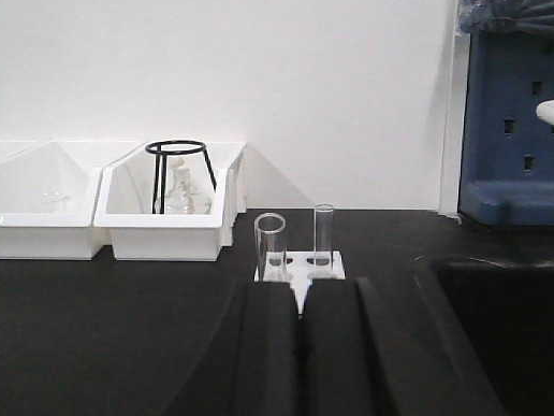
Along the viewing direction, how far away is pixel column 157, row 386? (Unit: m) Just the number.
0.443

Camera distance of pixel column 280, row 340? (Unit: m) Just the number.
0.092

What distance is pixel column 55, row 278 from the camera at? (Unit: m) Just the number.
0.636

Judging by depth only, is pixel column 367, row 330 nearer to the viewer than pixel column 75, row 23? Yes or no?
yes

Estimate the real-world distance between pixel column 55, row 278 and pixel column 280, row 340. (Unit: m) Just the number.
0.604

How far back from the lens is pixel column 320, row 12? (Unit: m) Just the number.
0.774

